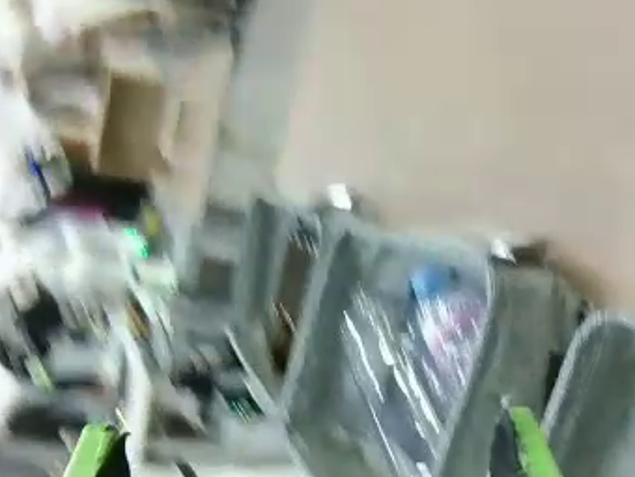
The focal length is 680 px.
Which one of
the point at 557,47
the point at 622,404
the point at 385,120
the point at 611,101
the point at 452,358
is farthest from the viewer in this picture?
the point at 385,120

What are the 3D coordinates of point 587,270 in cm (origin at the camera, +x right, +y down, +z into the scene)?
(19.0, 2.2, 45.2)

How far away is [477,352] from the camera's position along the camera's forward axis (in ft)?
1.299

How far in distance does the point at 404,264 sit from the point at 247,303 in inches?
15.03

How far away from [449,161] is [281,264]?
40.1 cm

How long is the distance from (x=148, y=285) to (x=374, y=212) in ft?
6.300

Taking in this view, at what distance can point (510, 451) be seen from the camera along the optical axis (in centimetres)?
12.4

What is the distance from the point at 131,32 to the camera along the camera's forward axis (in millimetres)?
4625

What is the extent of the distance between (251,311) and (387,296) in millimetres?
362

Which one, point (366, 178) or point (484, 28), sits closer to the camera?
point (484, 28)

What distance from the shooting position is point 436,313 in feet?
1.996

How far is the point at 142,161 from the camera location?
2566 mm

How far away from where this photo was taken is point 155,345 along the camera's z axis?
2511 millimetres

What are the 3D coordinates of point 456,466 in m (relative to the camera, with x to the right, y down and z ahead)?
(0.087, 0.140, 0.398)

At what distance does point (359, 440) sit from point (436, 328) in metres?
0.151

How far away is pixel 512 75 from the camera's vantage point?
563 mm

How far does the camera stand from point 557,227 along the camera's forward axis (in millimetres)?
487

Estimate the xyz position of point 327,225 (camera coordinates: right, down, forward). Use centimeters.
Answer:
(1.1, -1.4, 70.9)

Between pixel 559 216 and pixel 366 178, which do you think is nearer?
pixel 559 216

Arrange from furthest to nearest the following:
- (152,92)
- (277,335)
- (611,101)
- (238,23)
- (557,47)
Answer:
(238,23) → (152,92) → (277,335) → (557,47) → (611,101)

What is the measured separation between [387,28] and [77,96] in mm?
4347

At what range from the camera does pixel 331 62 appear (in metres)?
0.957

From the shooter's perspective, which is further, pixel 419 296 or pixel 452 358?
pixel 419 296
